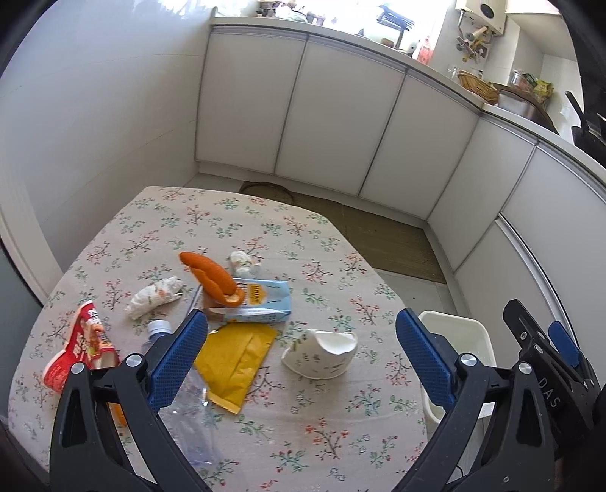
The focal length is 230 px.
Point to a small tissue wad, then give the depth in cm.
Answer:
(242, 262), 34.3 cm

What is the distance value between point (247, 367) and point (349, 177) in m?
0.920

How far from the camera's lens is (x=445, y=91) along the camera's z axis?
665 mm

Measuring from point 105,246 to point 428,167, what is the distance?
45.77 inches

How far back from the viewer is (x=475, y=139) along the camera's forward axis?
2.431ft

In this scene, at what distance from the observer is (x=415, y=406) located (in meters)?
0.248

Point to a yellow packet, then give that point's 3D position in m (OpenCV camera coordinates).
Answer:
(235, 360), at (-0.079, 0.132, 0.243)

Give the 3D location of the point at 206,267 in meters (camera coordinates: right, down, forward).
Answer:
(-0.115, 0.024, 0.262)

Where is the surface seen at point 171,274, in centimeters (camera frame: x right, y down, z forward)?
(-20.3, 4.2, 31.9)

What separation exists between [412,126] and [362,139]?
0.745 ft

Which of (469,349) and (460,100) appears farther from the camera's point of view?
(460,100)

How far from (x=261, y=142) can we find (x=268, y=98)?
19.7 cm

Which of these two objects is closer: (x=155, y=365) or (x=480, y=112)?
(x=155, y=365)

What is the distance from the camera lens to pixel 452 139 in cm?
80.0

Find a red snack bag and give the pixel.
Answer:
[81,346]

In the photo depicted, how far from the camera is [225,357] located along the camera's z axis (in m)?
0.242

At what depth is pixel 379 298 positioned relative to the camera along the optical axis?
39.6 cm

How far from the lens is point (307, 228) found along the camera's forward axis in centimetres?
47.5

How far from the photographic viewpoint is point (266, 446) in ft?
0.611

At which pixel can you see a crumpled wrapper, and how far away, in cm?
(153, 297), 25.6 cm

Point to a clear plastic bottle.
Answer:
(185, 387)

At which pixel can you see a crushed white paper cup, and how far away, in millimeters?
(320, 354), 223 millimeters

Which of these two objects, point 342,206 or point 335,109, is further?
point 342,206
